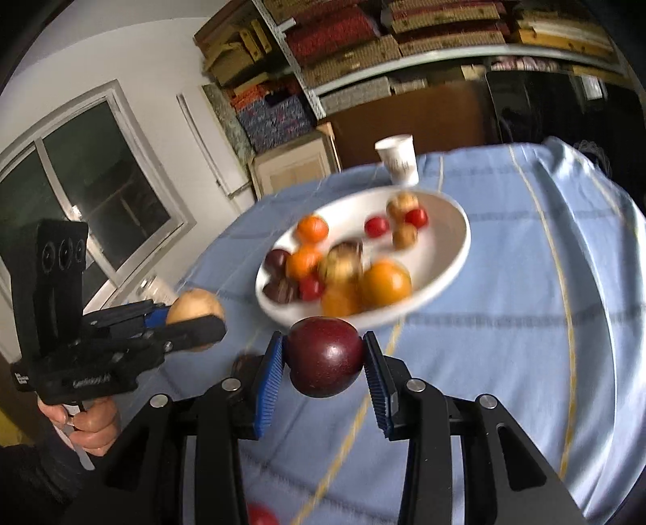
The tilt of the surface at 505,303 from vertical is 90 deg.
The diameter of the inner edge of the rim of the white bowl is 0.243 m.
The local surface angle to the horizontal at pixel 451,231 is 42 deg.
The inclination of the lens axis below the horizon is 32 deg.
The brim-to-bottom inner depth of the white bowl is 0.036 m.
